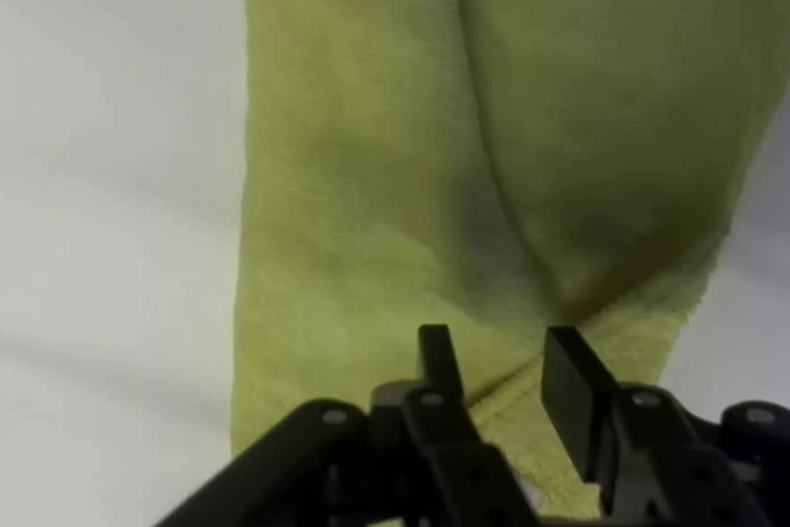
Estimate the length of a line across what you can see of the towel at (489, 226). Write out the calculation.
Physical size: about 13.8 cm
Opposite edges: (243, 220), (724, 232)
Size in the image = sqrt((724 - 243)^2 + (232 - 220)^2) = 481 px
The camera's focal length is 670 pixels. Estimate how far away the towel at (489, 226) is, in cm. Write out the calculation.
Distance from the camera = focal length * physical size / size in the image = 670 * 13.8 / 481 = 19.2 cm
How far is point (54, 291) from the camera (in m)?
0.220
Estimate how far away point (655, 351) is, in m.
0.200
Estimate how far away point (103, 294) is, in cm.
21.9
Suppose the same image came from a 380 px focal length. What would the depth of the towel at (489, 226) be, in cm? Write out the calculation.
Distance from the camera = focal length * physical size / size in the image = 380 * 13.8 / 481 = 10.9 cm
